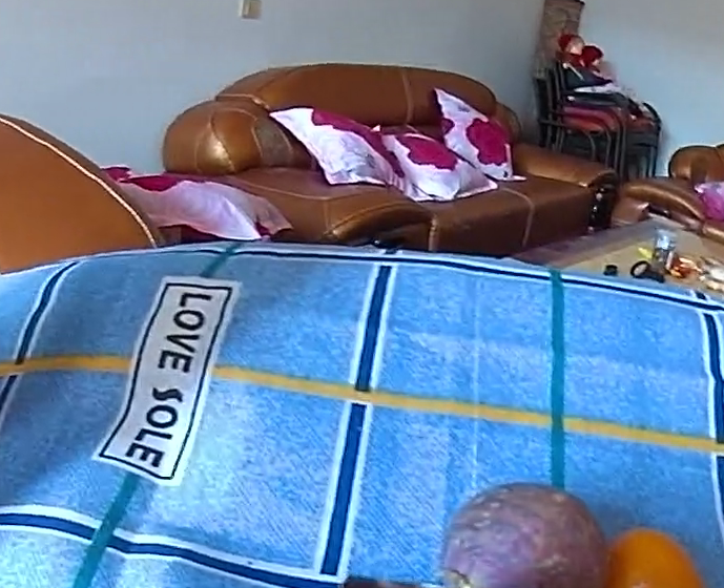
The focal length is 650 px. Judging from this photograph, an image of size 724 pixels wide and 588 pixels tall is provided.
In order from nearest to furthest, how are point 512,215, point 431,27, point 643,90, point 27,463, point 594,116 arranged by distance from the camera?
1. point 27,463
2. point 512,215
3. point 431,27
4. point 594,116
5. point 643,90

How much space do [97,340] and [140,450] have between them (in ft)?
0.195

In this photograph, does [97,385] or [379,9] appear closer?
[97,385]

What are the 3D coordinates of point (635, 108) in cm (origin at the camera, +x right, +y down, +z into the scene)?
(162.2, -122.9, 363.1)

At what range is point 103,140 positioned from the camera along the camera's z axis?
2.159 m

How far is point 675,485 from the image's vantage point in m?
0.228

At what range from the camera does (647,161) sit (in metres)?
3.774

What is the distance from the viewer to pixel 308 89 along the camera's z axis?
249.5cm

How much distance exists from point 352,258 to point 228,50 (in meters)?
2.419

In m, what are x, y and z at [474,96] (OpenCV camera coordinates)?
(0.561, -1.069, 3.266)

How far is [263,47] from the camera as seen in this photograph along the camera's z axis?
100.76 inches

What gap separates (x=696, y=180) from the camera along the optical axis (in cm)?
329.6

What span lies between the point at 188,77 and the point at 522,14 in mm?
2444

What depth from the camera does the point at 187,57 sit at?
2.312 metres

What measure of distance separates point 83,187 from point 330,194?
109.3 cm

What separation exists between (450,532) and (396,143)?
2365 millimetres

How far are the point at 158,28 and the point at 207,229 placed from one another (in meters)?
1.343

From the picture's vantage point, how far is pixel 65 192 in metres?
0.902

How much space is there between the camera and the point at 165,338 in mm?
258

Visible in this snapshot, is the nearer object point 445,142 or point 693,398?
point 693,398

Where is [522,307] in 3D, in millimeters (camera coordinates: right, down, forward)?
(70, 4, 277)

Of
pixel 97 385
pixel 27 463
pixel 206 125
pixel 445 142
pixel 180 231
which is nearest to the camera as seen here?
pixel 27 463

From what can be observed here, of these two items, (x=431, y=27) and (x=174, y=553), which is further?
(x=431, y=27)
